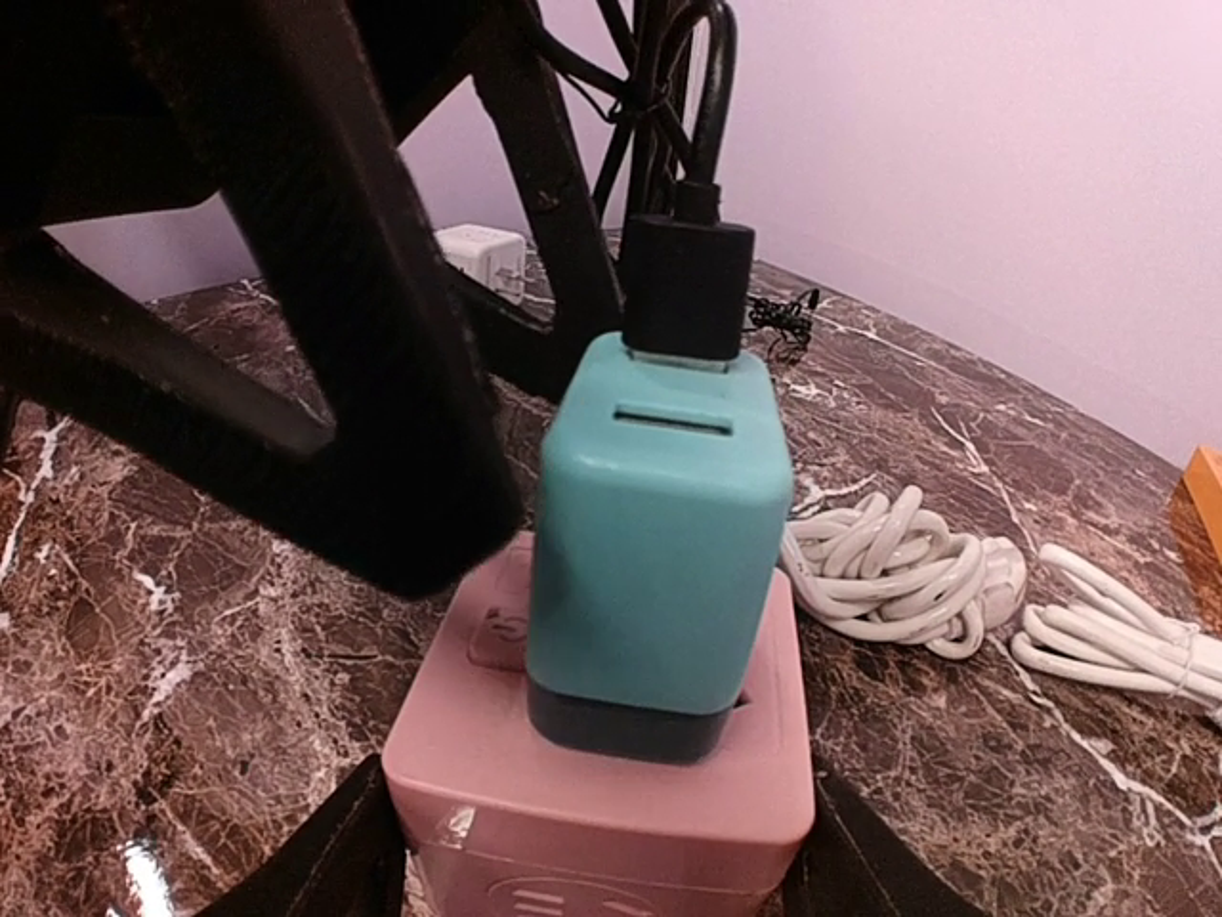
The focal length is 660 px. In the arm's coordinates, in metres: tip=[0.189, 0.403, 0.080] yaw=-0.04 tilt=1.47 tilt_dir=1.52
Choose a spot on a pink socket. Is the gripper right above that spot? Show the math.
Pink socket: pixel (573, 793)
Going straight down, the gripper lands at: (595, 793)
Offset right in the picture ≈ -0.005 m
Offset up in the picture ≈ -0.011 m
Picture right, in the arm's axes = (cos(yaw), sin(yaw)) = (cos(-0.04), sin(-0.04)) = (0.999, -0.040)
Picture up, in the arm's axes = (-sin(yaw), cos(yaw)) = (0.040, 0.999)
Move = offset right · picture right + offset up · picture up = -0.005 · (0.999, -0.040) + (-0.011) · (0.040, 0.999) = (-0.005, -0.011) m
New position = tip + move = (0.189, 0.403) + (-0.005, -0.011) = (0.184, 0.392) m
Distance to move = √((-0.005)² + (-0.011)²) = 0.012 m
Lined up (within 0.02 m)? 0.012 < 0.02, so yes
